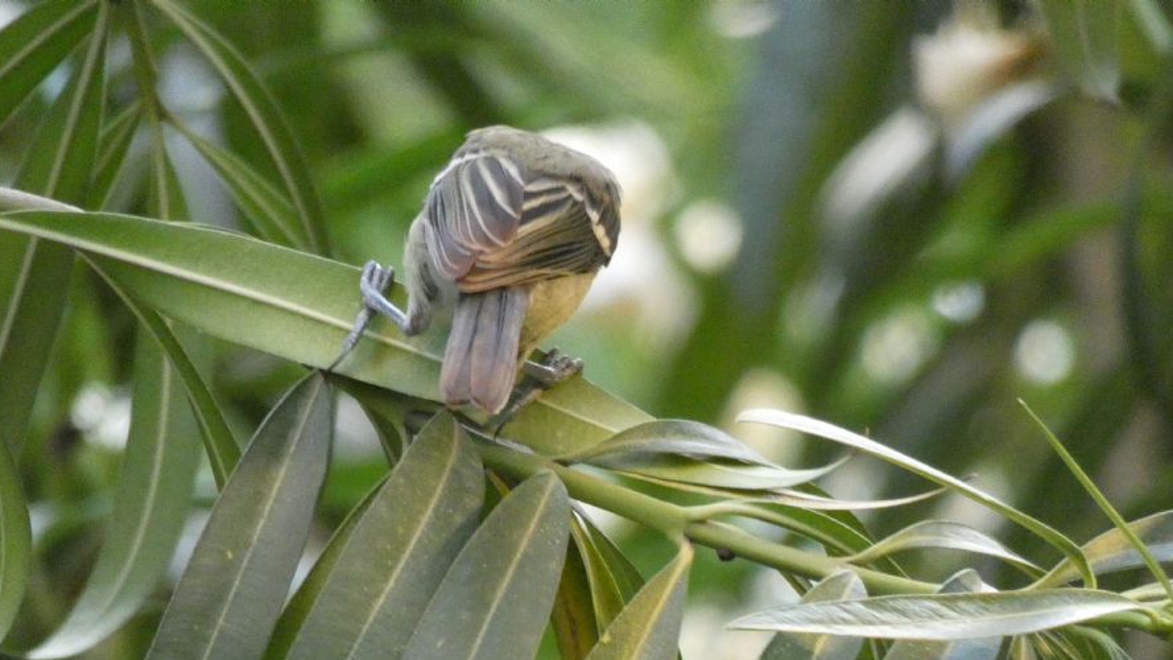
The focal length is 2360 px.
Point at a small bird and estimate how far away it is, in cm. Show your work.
Location: (502, 262)
Opposite edges: (442, 396), (556, 145)
Size in the image = √((556 − 442)² + (396 − 145)²) = 276 px
Physical size ≈ 6.9 cm
Distance = focal length × physical size ÷ size in the image = 2360 × 6.9 ÷ 276 = 59.0 cm
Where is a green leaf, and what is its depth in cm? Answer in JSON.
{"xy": [298, 314], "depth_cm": 51.6}
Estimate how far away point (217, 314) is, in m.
0.51
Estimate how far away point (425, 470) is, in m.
0.50
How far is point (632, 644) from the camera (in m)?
0.49
